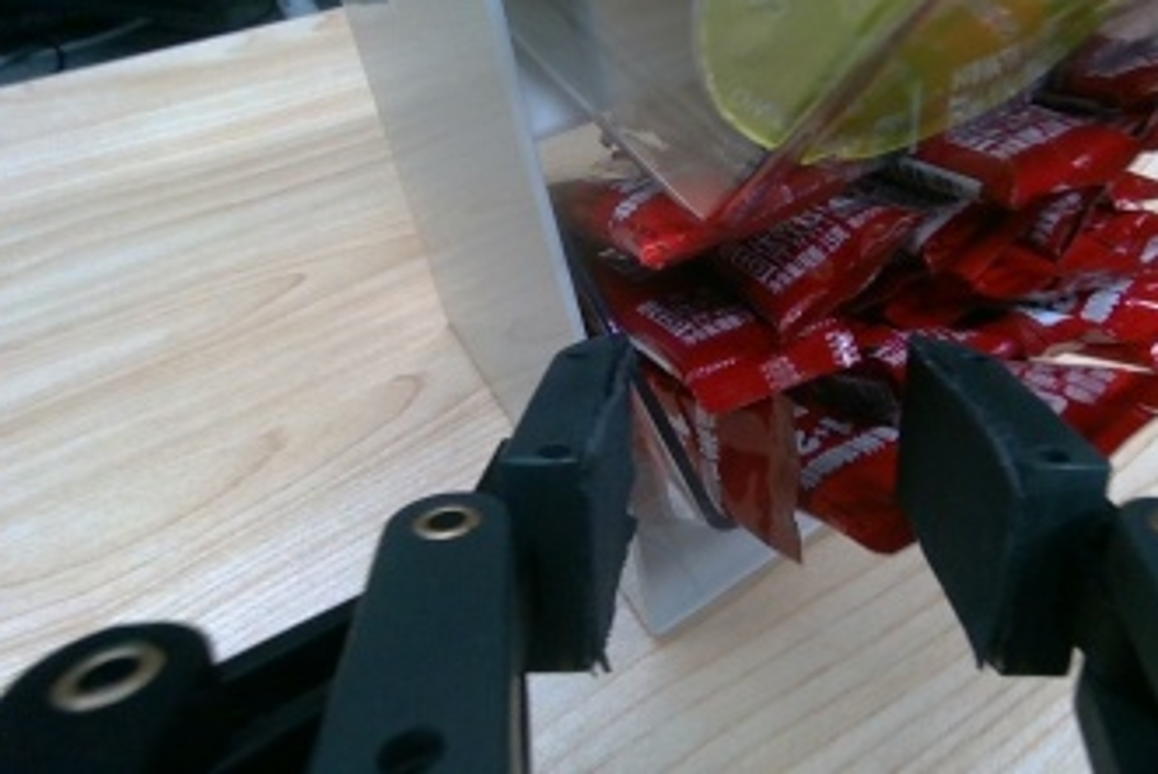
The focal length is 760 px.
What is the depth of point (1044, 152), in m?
0.10
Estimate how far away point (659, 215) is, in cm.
9.5
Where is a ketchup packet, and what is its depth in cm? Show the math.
Location: (799, 271)
Opposite edges: (745, 296), (905, 210)
Size in pixels = √((905 - 745)² + (296 - 210)²) = 182 px
True size ≈ 2.6 cm
Depth = focal length × true size / size in pixels = 760 × 2.6 / 182 = 10.9 cm
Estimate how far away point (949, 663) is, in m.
0.19
